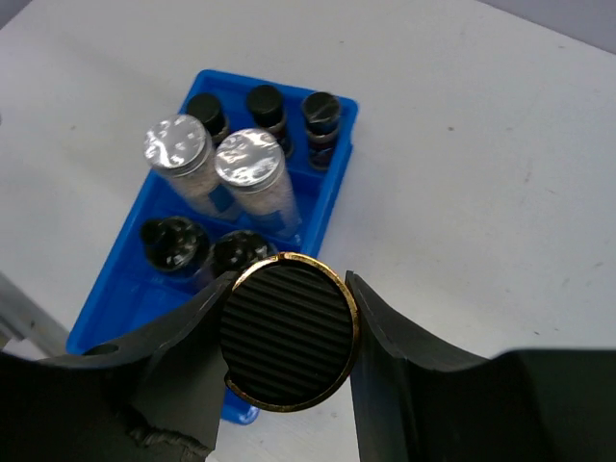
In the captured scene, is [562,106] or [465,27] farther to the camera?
[465,27]

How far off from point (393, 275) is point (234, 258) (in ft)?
0.655

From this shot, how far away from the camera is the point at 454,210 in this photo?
0.457 metres

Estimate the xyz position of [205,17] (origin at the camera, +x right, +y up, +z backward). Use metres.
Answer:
(-0.162, 0.346, -0.590)

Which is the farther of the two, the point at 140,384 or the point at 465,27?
the point at 465,27

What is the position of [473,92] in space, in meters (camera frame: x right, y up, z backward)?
(0.223, 0.195, -0.507)

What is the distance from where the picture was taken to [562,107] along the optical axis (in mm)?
488

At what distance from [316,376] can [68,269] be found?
0.476 meters

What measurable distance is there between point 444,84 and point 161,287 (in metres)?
0.455

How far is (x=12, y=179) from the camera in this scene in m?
0.525

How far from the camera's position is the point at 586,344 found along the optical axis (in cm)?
39.8

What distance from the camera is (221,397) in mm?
116

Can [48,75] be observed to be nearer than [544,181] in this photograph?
No

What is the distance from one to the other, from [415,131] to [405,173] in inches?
2.52

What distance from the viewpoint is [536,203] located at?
1.480 ft

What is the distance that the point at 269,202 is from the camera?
354 millimetres

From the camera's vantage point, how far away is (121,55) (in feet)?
1.902

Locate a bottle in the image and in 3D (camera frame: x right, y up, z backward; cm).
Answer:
[287,332], at (-0.6, -2.9, -11.4)
